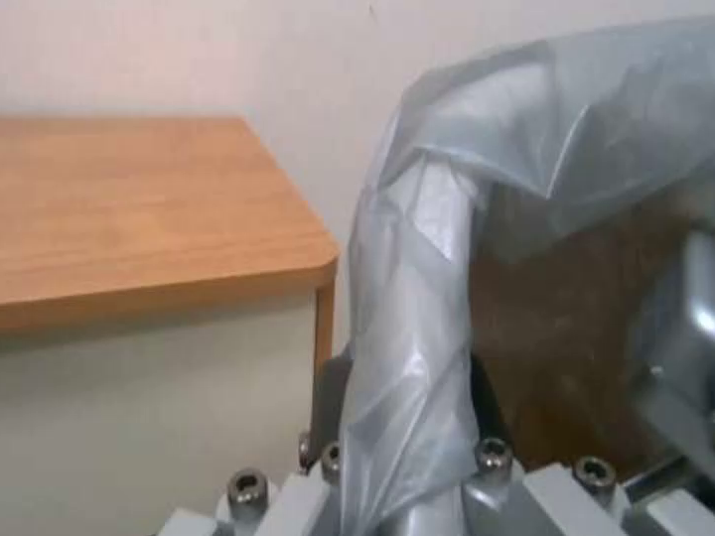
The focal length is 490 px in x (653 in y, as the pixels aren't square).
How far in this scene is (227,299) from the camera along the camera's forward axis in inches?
12.05

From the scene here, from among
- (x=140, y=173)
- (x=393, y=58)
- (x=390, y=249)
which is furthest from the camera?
(x=393, y=58)

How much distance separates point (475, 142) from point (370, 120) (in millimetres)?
561

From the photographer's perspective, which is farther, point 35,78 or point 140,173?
point 35,78

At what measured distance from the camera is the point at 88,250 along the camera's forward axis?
302 mm

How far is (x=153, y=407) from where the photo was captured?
32.3 cm

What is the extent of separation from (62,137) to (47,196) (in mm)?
127

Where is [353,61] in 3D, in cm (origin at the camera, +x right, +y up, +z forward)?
(-0.6, 20.1, 64.1)

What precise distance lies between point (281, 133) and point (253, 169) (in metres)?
0.19

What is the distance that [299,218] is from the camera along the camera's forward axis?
0.37 metres

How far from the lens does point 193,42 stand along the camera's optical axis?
553 mm

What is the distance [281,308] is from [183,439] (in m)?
0.10

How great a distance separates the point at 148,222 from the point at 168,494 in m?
0.15

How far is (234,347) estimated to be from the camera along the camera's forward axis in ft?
1.09

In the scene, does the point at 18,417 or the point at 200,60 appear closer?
the point at 18,417

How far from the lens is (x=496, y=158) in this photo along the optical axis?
13.2 centimetres

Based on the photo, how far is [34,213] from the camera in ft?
1.09

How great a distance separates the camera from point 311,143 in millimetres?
651

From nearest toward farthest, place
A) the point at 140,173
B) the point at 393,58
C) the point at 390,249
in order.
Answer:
the point at 390,249 → the point at 140,173 → the point at 393,58

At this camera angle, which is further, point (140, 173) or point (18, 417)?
point (140, 173)

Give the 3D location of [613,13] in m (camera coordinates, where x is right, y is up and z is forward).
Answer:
(0.417, 0.311, 0.802)

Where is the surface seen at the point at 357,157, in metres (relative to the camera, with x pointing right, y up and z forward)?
(-0.001, 0.115, 0.686)

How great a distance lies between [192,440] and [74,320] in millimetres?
110
